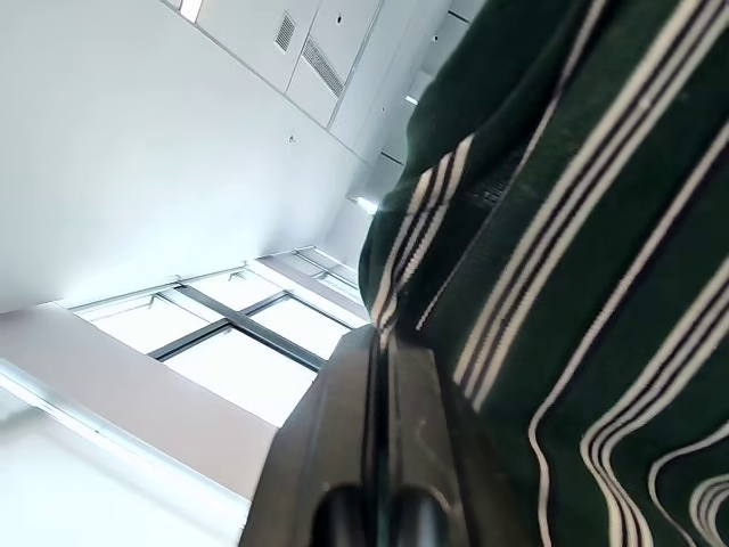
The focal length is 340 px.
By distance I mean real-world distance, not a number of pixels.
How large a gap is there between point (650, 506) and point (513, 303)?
0.079 metres

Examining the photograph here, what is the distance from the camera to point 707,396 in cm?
9.4

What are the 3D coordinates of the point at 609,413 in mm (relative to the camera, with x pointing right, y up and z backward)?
(68, -33, -99)

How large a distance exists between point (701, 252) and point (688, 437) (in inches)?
2.11

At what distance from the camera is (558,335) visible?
0.092 metres

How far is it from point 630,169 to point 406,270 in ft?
0.195

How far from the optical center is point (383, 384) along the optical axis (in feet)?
0.249

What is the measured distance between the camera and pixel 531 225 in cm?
8.5

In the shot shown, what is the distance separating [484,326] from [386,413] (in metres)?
0.040

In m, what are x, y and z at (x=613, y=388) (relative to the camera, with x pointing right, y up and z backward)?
(0.067, -0.025, -0.096)

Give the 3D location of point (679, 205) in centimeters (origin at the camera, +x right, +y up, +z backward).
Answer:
(7.7, 2.3, -8.6)

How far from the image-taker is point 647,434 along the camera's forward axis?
100mm

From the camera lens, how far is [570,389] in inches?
3.84

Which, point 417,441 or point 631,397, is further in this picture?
point 631,397

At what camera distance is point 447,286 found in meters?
0.092

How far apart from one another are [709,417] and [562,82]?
100 millimetres

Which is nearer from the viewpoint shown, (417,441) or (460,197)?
(417,441)

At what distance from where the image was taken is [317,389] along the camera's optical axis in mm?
69

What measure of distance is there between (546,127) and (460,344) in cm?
5.8

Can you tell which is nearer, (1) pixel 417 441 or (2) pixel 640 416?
(1) pixel 417 441

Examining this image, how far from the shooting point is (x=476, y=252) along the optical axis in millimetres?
90
